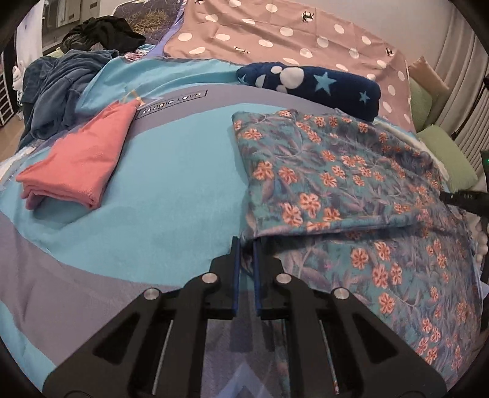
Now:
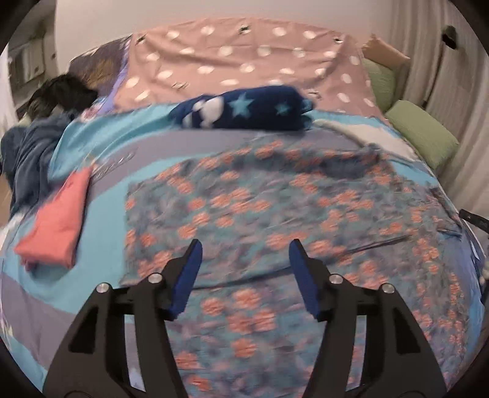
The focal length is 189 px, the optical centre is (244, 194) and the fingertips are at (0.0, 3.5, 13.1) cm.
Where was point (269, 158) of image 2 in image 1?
[367, 134]
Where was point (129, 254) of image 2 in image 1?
[267, 193]
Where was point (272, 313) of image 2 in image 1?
[399, 268]
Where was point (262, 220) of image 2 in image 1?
[383, 189]
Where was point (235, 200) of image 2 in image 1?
[359, 164]
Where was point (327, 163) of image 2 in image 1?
[403, 155]
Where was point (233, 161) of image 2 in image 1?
[337, 126]
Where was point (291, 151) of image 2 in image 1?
[382, 133]
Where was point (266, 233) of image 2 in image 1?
[390, 200]
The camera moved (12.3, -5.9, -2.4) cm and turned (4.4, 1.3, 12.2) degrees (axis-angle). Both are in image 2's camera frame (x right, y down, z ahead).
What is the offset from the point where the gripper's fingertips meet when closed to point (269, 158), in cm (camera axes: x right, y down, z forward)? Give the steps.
Same point in image 1: (367, 134)
Lens distortion: too large to triangulate
Depth by eye ≈ 27.1 cm
Right of the camera = (x - centre x) * depth / focal length = (269 - 244) * 27.1 / 189 = 3.6 cm
Down from the camera = (y - centre y) * depth / focal length = (158 - 194) * 27.1 / 189 = -5.2 cm
From the fingertips = (right, down, depth) - fingertips = (3.6, -5.2, 27.1) - (0.0, 3.5, 13.1) = (3.6, -8.7, 14.0) cm
Would closing now pinch that exact spot? no
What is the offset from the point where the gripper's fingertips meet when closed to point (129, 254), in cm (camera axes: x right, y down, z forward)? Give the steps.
Same point in image 1: (267, 193)
Lens distortion: too large to triangulate
Depth by eye ≈ 15.6 cm
Right of the camera ≈ -11.6 cm
Down from the camera ≈ 6.1 cm
From the fingertips = (right, down, depth) - fingertips = (-11.6, 6.1, 15.6) - (0.0, 3.5, 13.1) = (-11.6, 2.6, 2.5) cm
Would closing now pinch that exact spot? no
